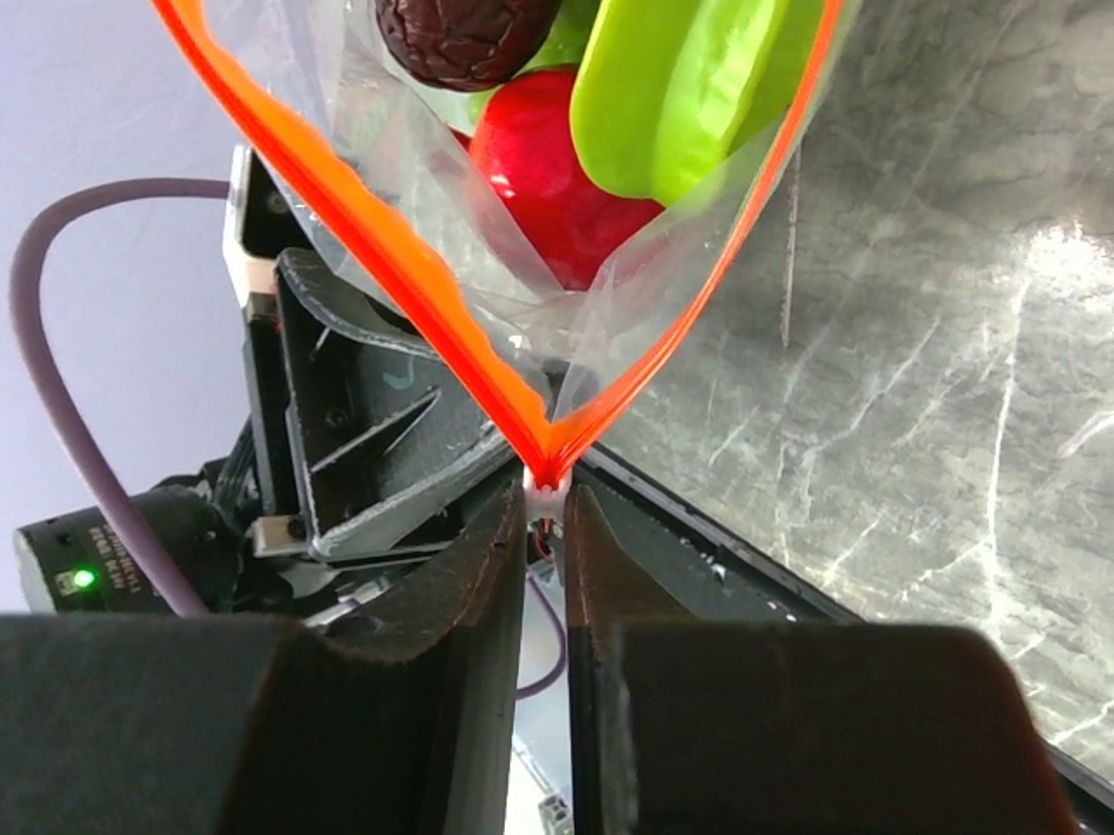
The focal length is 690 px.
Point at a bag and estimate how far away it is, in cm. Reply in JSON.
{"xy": [554, 364], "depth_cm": 15.9}
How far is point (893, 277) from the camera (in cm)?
21.0
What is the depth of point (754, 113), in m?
0.156
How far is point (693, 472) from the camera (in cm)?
33.8
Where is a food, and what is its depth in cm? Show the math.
Position in the image: (458, 44)
Endpoints: (387, 46), (540, 46)
Size in pixels = 540 - 387 = 153 px
Physical size ≈ 4.1 cm
Depth = focal length · physical size / size in pixels = 690 · 4.1 / 153 = 18.5 cm
